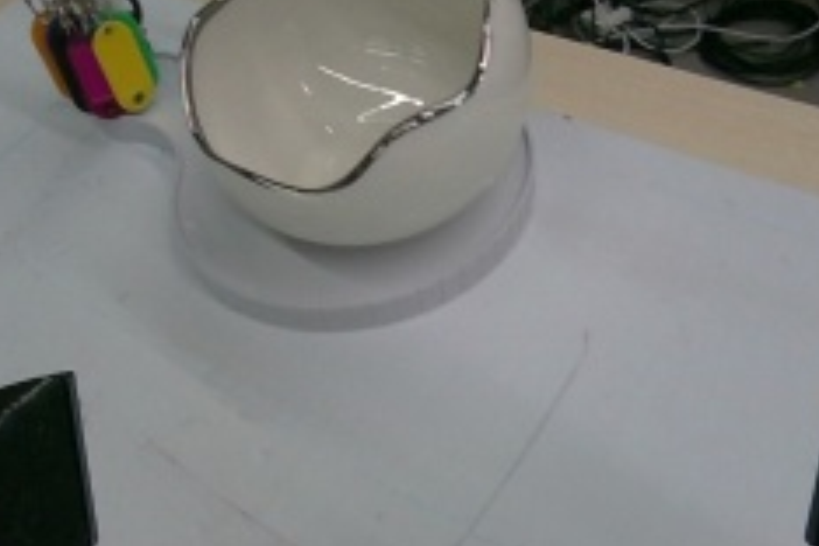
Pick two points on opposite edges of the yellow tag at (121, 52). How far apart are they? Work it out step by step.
Physical size ≈ 4.3 cm
Opposite edges: (106, 21), (147, 102)
Size in the image = √((147 − 106)² + (102 − 21)²) = 91 px
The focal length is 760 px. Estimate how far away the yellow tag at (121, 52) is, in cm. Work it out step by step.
Distance from the camera = focal length × physical size / size in the image = 760 × 4.3 / 91 = 35.9 cm
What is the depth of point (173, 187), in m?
0.38
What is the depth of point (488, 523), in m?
0.26
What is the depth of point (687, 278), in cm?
30.2
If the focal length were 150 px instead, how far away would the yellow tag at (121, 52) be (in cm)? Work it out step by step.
Distance from the camera = focal length × physical size / size in the image = 150 × 4.3 / 91 = 7.1 cm
